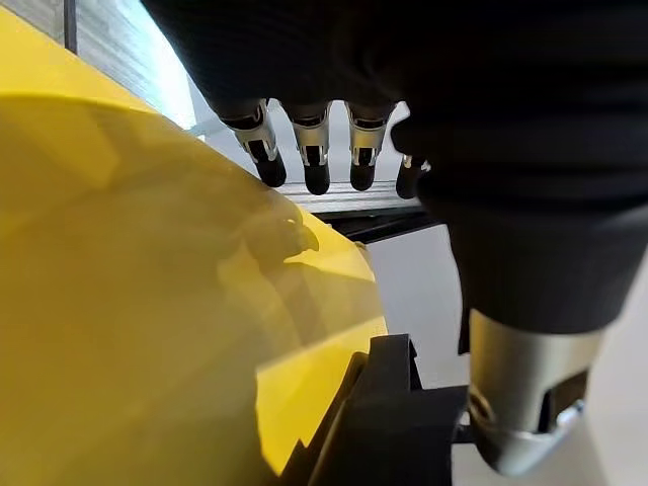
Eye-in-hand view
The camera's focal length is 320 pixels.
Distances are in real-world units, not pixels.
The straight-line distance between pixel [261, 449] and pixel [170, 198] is 8 cm.
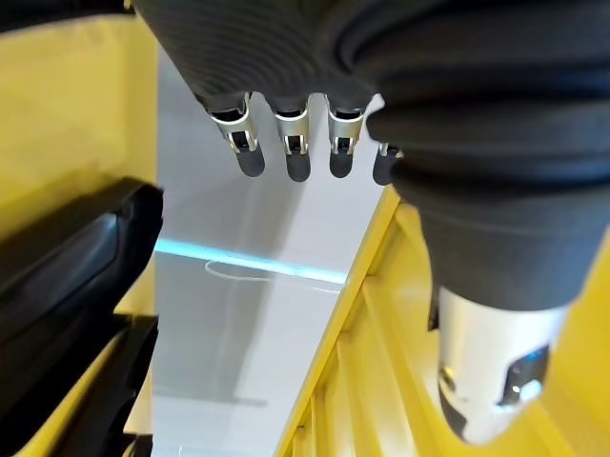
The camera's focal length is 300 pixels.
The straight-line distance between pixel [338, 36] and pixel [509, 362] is 7 cm.
